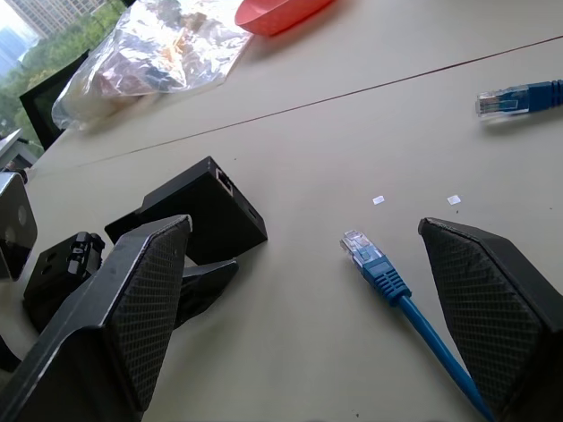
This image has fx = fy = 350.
Judging by eye, point (292, 275) is 19 centimeters from the camera.
Judging by eye, point (475, 365) is 7 centimeters from the camera.
Judging by eye, point (199, 105) is 43 centimeters from the camera.
Judging by eye, point (206, 98) is 43 centimeters from the camera.
